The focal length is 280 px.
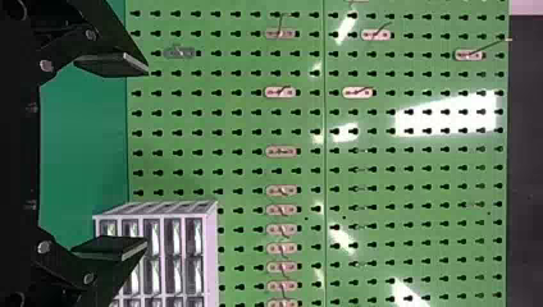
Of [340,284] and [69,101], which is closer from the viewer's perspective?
[69,101]

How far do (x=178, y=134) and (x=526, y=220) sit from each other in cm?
101.5

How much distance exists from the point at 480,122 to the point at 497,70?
0.461 feet

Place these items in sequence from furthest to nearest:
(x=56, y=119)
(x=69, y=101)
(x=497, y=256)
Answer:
(x=497, y=256), (x=69, y=101), (x=56, y=119)

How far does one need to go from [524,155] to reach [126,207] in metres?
1.067

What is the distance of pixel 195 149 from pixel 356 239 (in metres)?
0.471

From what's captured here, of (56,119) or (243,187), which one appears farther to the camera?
(243,187)

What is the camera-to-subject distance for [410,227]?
0.738m

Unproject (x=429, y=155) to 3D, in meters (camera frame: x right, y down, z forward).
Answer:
(0.414, 0.000, 0.716)

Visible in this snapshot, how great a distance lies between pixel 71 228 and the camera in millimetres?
468

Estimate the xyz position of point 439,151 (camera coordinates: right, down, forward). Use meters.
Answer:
(0.442, -0.010, 0.717)

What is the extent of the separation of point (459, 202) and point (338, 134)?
14.55 inches

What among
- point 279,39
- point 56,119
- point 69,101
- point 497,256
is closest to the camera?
point 56,119

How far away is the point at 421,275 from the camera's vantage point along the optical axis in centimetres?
72.3

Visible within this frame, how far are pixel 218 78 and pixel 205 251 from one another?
1.326ft

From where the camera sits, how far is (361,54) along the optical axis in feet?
2.297

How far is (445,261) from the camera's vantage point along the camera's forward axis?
0.743 meters

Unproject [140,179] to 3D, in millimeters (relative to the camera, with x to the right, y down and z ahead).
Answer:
(-322, 60, 680)

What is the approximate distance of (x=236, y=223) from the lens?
2.280 ft

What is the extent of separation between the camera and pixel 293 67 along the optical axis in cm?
69.3

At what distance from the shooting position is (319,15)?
69.4cm

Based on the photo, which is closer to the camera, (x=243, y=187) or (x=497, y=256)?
(x=243, y=187)

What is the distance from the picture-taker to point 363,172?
70.8cm
